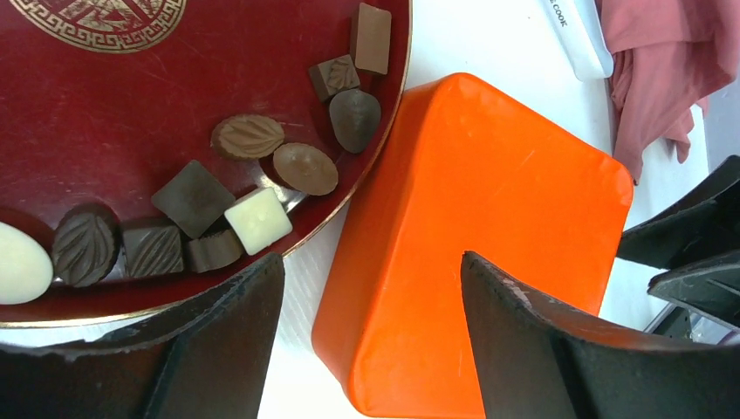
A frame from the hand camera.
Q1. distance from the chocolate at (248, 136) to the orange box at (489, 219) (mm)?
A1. I'd say 137 millimeters.

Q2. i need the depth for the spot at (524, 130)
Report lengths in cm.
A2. Roughly 21.8 centimeters.

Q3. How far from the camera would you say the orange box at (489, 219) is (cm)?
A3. Its depth is about 21.3 centimeters.

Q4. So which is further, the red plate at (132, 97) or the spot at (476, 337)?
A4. The more distant is the red plate at (132, 97).

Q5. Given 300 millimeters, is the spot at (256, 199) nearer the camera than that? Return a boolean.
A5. True

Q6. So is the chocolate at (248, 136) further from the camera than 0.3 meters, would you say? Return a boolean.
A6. False

